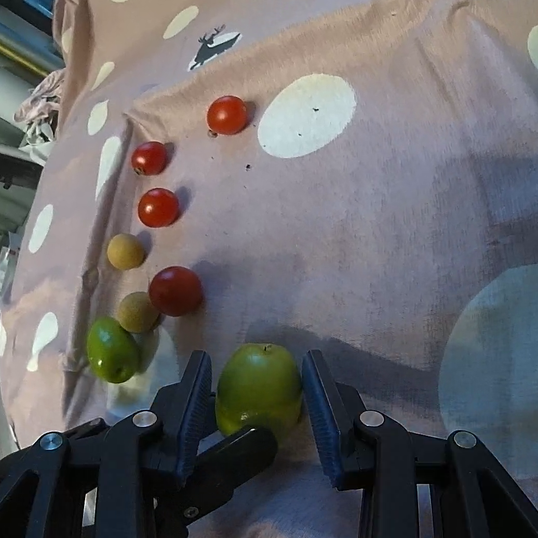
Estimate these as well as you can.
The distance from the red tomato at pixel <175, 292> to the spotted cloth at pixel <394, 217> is 4.4 in.
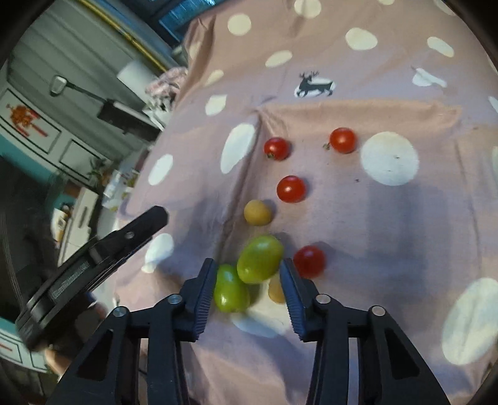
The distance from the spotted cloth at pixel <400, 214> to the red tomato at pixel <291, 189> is 4.1 in.
